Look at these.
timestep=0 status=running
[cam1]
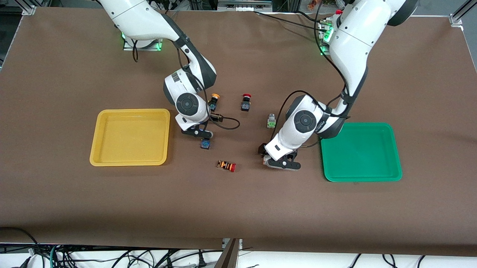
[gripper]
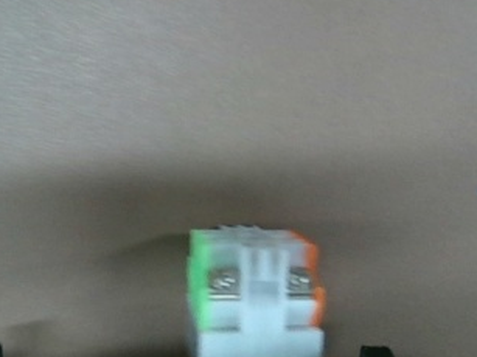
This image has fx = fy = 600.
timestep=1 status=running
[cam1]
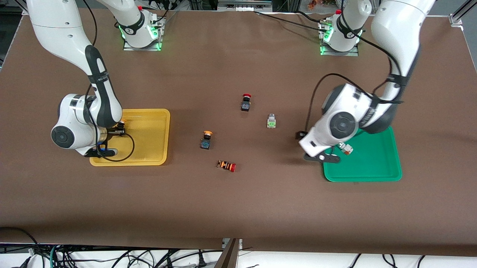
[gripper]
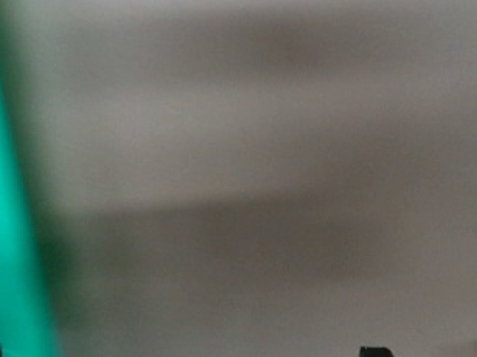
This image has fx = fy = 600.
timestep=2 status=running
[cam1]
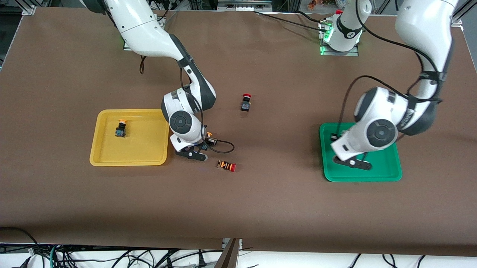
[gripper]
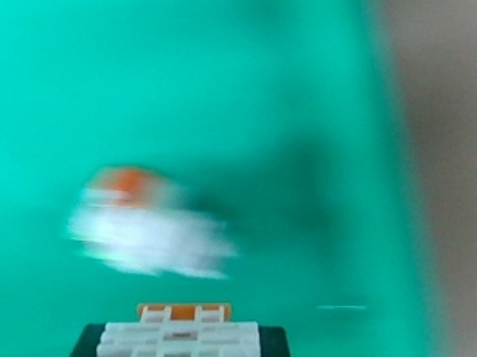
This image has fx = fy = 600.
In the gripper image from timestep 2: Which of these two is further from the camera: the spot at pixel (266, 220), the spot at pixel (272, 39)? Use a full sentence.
Of the two, the spot at pixel (266, 220) and the spot at pixel (272, 39), the farther is the spot at pixel (266, 220).

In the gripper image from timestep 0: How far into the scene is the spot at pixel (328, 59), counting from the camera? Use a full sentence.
The distance between the lens and the spot at pixel (328, 59) is 17.9 centimetres.

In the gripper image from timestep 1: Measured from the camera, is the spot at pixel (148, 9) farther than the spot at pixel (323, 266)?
no

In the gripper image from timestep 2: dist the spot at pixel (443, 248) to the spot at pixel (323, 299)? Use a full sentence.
The vector from the spot at pixel (443, 248) to the spot at pixel (323, 299) has a length of 6.3 centimetres.

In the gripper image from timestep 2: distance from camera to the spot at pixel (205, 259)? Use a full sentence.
The distance between the camera and the spot at pixel (205, 259) comes out to 29.4 centimetres.

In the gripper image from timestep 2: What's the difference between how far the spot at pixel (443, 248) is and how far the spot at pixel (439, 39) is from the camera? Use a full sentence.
Compared with the spot at pixel (439, 39), the spot at pixel (443, 248) is farther from the lens by 4.5 centimetres.

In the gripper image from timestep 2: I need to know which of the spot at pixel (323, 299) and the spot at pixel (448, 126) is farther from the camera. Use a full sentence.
As for the spot at pixel (323, 299) and the spot at pixel (448, 126), the farther away is the spot at pixel (323, 299).

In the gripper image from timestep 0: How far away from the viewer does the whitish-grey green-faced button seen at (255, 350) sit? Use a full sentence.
The camera sees the whitish-grey green-faced button seen at (255, 350) at a depth of 14.5 centimetres.

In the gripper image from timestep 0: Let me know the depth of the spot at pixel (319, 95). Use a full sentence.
As far as I can tell, the spot at pixel (319, 95) is 18.0 centimetres from the camera.

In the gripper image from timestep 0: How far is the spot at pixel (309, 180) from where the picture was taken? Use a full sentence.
Relative to the camera, the spot at pixel (309, 180) sits at a depth of 18.3 centimetres.

